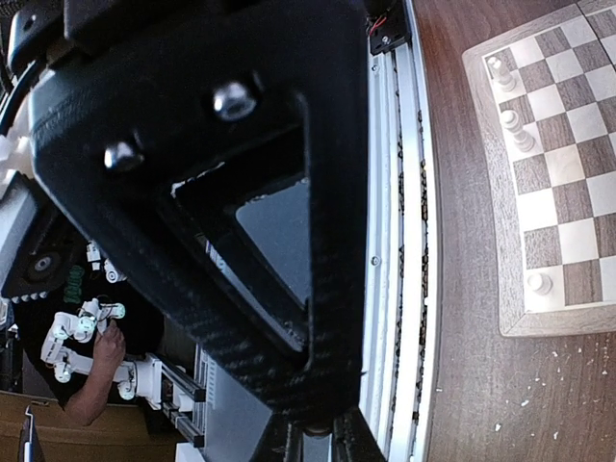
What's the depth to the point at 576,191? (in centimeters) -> It's roughly 19.1 centimeters from the lens.
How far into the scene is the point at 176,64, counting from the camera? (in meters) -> Roughly 0.045 meters from the viewpoint.
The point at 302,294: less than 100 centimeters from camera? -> Yes
